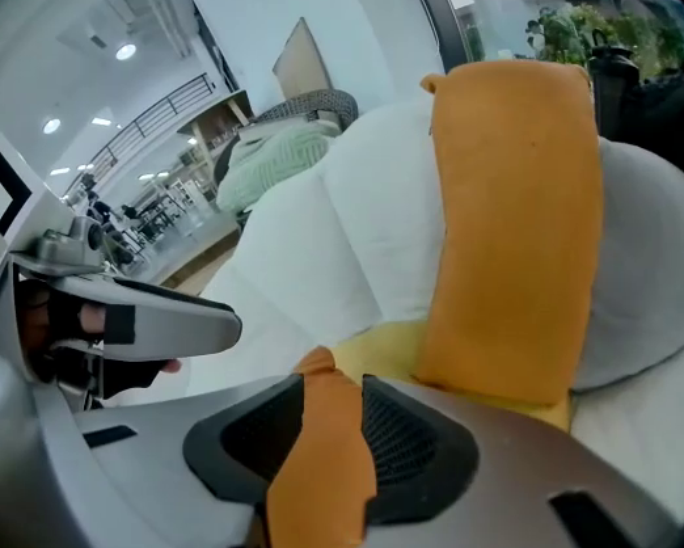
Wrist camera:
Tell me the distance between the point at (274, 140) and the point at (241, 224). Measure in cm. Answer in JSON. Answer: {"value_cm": 25.4}
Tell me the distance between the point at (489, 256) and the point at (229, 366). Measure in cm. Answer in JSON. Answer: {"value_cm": 39.2}
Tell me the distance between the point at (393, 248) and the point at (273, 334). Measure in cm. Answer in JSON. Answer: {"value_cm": 25.6}
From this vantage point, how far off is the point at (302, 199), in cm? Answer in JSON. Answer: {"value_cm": 35.5}
